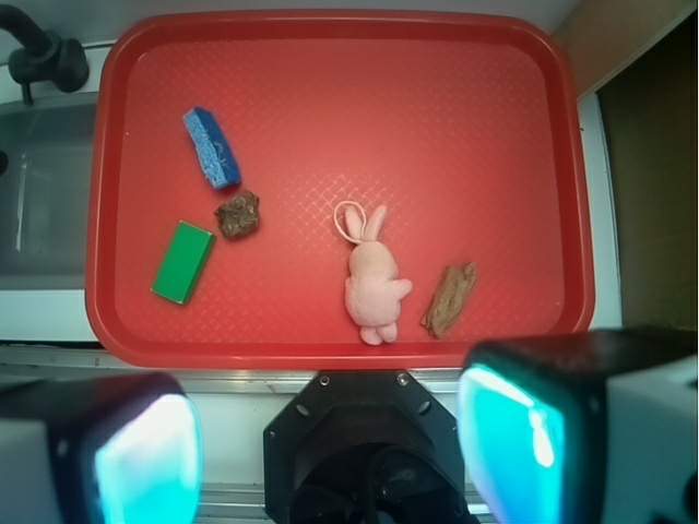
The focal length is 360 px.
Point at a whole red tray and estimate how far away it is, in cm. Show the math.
Pixel: (340, 131)
Edge pixels: (92, 189), (585, 189)
Apparent span = 585 - 92 = 493 px
Actual span ≈ 40.6 cm
Distance = focal length · actual span / apparent span = 360 · 40.6 / 493 = 29.6 cm
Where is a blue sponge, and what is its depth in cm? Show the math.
Pixel: (213, 147)
Edge pixels: (193, 109), (228, 185)
Apparent span = √((228 - 193)² + (185 - 109)²) = 84 px
Actual span ≈ 6.4 cm
Distance = focal length · actual span / apparent span = 360 · 6.4 / 84 = 27.4 cm
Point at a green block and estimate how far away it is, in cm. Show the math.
Pixel: (182, 261)
Edge pixels: (167, 299), (198, 227)
Apparent span = √((198 - 167)² + (299 - 227)²) = 78 px
Actual span ≈ 6.1 cm
Distance = focal length · actual span / apparent span = 360 · 6.1 / 78 = 28.2 cm
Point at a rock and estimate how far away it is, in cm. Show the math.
Pixel: (237, 214)
Edge pixels: (219, 228), (258, 204)
Apparent span = √((258 - 219)² + (228 - 204)²) = 46 px
Actual span ≈ 3.6 cm
Distance = focal length · actual span / apparent span = 360 · 3.6 / 46 = 28.2 cm
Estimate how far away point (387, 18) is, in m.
0.299
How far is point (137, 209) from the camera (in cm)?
29.1
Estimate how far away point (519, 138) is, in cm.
30.6
